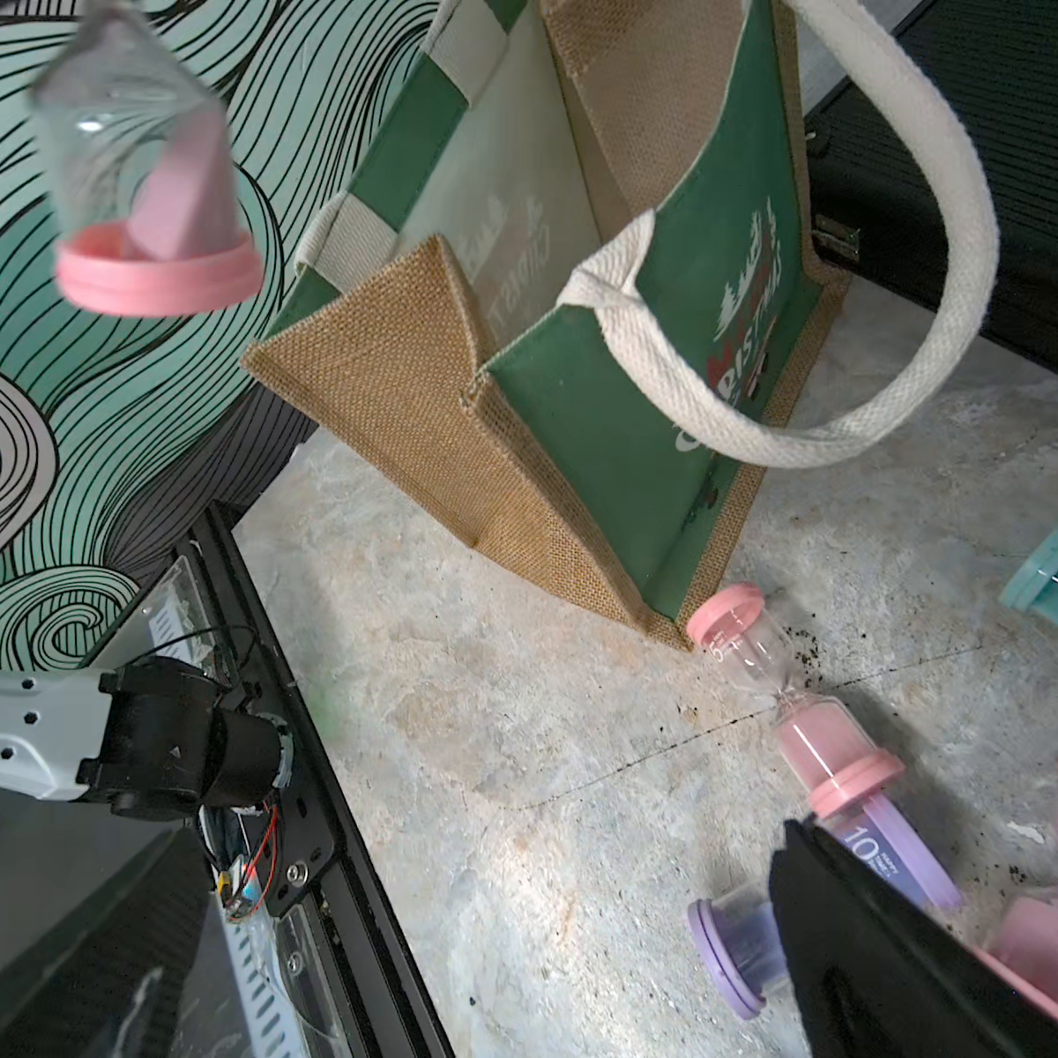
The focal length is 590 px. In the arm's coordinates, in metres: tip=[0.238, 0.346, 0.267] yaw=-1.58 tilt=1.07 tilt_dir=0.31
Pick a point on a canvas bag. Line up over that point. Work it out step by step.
Canvas bag: pixel (618, 412)
Spot straight below the gripper: (739, 883)
Error right in the image ~ 0.012 m, ignoring height (the point only appears left of the landing spot because of the viewpoint)
Error up in the image ~ 0.148 m
Image right, in the arm's axes = (cos(yaw), sin(yaw)) = (cos(-1.58), sin(-1.58)) = (-0.009, -1.000)
Image up, in the arm's axes = (-sin(yaw), cos(yaw)) = (1.000, -0.009)
Move = error right * image right + error up * image up = 0.012 * (-0.009, -1.000) + 0.148 * (1.000, -0.009) = (0.148, -0.013) m
New position = tip + move = (0.238, 0.346) + (0.148, -0.013) = (0.386, 0.333) m
Distance to move = sqrt(0.148**2 + (-0.013)**2) = 0.149 m
Lined up before the move (within 0.02 m)? 0.149 >= 0.02, so no
